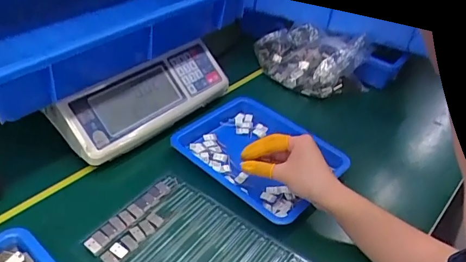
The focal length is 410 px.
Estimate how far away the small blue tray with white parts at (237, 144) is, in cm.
60.7
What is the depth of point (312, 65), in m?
0.693
